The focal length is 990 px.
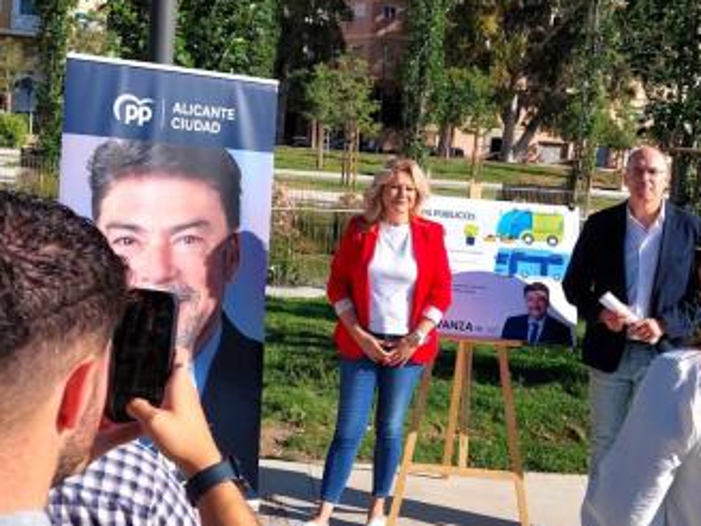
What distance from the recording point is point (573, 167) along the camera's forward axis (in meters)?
25.6

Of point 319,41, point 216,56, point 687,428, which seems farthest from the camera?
point 319,41

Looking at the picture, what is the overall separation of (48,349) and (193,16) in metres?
5.67

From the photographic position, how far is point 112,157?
14.2 ft

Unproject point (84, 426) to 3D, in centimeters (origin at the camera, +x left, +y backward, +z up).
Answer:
(30, -112, -19)

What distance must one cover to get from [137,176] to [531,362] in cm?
486

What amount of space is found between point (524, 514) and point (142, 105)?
8.70 ft

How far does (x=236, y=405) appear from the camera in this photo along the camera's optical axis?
4661 mm

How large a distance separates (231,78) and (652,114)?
3.87 meters

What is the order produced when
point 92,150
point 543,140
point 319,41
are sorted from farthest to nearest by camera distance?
1. point 543,140
2. point 319,41
3. point 92,150

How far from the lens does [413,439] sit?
4995 millimetres

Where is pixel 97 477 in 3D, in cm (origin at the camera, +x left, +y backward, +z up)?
(36, -138, -30)

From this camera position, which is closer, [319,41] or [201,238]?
[201,238]

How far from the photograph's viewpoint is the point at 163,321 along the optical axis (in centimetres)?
130

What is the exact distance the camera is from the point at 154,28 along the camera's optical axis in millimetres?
4596

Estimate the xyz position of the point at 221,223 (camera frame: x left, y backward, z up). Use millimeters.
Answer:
(597, -4535, 182)

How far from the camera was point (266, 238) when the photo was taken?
4689mm

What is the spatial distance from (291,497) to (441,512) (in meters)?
0.80

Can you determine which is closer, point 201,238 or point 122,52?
point 201,238

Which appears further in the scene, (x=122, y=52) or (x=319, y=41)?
(x=319, y=41)

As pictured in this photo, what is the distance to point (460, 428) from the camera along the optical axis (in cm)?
533

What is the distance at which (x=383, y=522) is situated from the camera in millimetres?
4766

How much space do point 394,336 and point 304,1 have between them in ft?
117
